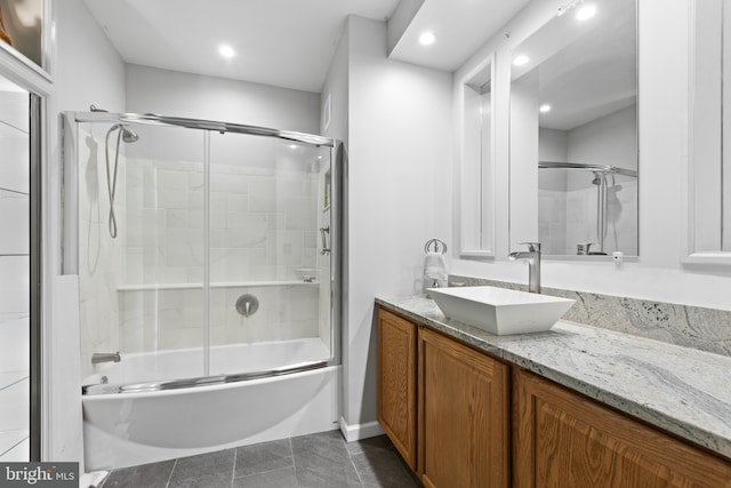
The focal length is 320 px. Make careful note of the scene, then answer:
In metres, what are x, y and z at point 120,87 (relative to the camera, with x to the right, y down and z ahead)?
(-1.88, -1.20, 2.44)

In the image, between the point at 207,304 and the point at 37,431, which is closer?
the point at 37,431

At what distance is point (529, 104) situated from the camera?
1.65 m

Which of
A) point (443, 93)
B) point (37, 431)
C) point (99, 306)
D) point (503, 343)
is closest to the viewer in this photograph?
point (503, 343)

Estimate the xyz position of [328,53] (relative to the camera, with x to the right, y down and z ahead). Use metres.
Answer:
(-0.28, -1.45, 2.42)

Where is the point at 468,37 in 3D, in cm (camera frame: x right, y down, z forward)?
(61, -122, 188)

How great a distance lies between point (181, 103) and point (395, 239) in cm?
219

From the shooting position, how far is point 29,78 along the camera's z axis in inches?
52.2

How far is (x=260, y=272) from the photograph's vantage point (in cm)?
210

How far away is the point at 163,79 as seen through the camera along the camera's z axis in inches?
104

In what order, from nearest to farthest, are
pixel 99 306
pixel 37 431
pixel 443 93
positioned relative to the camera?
1. pixel 37 431
2. pixel 99 306
3. pixel 443 93

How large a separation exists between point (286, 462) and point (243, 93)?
9.27ft

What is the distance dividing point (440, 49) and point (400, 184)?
0.86 meters

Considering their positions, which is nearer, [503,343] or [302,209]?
[503,343]

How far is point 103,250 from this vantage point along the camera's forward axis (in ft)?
5.79

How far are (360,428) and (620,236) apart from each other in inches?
66.5

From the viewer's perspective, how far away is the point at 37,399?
140cm

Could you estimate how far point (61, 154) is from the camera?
158 cm

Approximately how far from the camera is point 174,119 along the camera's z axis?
181 centimetres

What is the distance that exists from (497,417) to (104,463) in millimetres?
1972

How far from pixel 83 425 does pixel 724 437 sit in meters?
2.38

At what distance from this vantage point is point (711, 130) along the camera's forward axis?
38.1 inches

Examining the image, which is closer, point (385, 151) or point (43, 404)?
point (43, 404)
